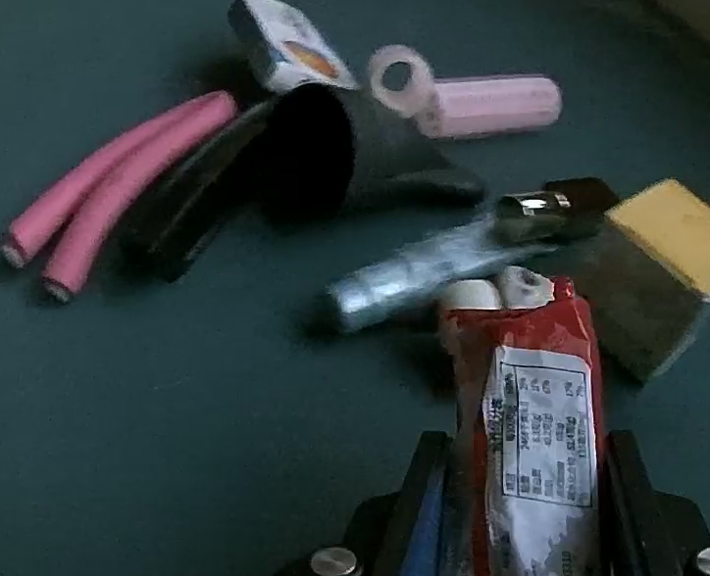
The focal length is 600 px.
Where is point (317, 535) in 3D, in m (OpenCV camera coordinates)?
(-0.013, 0.064, 0.150)

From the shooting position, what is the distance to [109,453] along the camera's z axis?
6.31 inches

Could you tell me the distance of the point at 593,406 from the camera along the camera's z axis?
10.6cm

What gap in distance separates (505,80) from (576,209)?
0.289 feet

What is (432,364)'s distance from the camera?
191mm

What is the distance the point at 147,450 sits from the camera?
16.3cm

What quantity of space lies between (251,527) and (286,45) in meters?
0.194

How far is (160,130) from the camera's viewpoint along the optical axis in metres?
0.233

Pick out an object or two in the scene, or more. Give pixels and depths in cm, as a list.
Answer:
- red snack packet (534, 484): 9.5 cm

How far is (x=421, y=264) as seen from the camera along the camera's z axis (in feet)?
0.658

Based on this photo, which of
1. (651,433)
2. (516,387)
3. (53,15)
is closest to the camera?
(516,387)

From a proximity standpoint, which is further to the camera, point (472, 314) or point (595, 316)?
point (595, 316)

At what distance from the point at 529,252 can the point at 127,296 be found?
14.9 cm

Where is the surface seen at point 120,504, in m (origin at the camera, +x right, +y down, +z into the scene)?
(-0.068, 0.057, 0.151)

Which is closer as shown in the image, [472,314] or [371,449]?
[472,314]

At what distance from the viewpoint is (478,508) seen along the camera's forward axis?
0.315ft

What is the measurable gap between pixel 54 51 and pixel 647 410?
0.348m

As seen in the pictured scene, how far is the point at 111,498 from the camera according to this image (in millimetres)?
151
